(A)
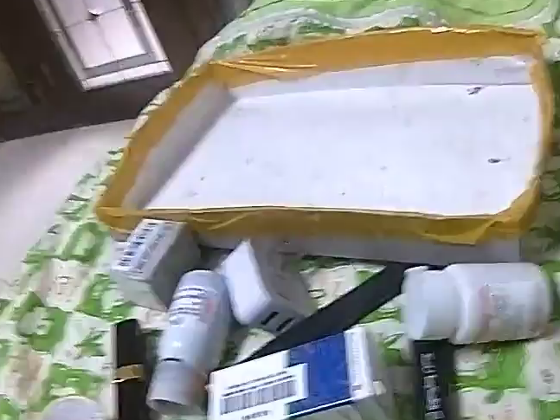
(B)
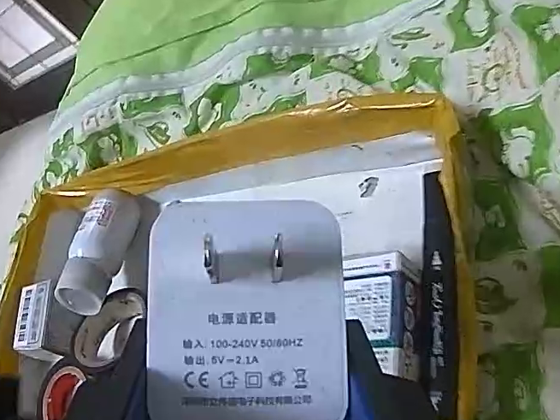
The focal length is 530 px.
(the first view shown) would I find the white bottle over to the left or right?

right

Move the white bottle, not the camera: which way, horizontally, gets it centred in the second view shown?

right

